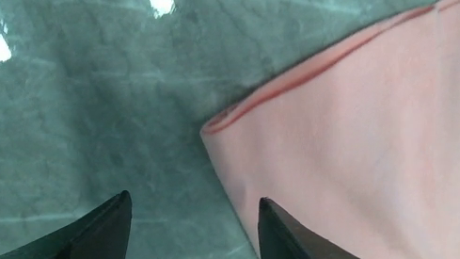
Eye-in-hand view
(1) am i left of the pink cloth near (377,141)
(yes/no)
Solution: yes
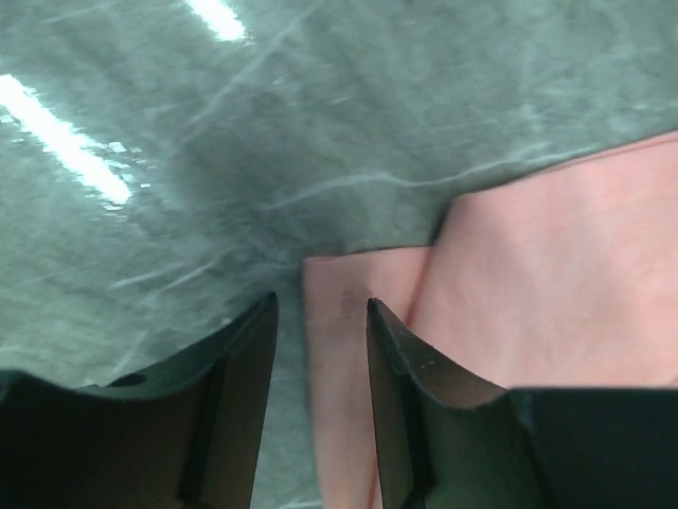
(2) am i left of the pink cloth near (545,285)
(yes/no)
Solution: yes
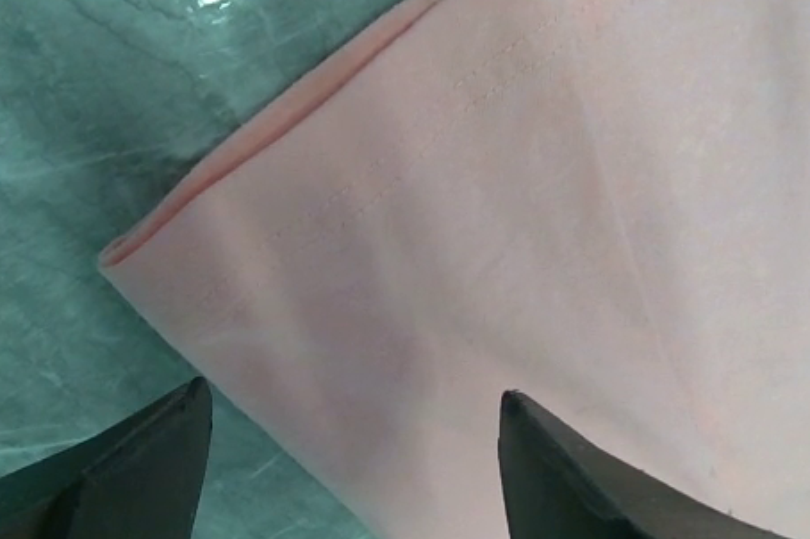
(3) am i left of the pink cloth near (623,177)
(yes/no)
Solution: yes
